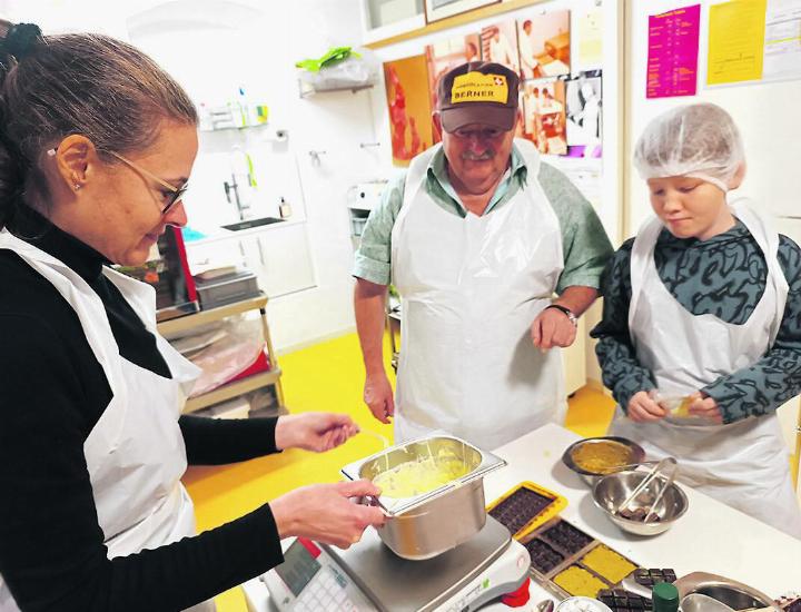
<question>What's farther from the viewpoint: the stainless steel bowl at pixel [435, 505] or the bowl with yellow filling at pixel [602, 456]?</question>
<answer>The bowl with yellow filling</answer>
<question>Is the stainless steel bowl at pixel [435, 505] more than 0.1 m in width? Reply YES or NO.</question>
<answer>YES</answer>
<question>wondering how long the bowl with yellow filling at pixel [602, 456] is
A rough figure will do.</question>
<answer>About 0.2 m</answer>
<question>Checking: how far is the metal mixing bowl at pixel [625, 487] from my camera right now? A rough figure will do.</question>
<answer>About 1.5 m</answer>
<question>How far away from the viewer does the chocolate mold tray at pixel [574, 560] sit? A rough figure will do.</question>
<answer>About 1.4 m</answer>
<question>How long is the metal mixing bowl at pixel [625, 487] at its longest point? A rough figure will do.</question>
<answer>About 0.2 m</answer>
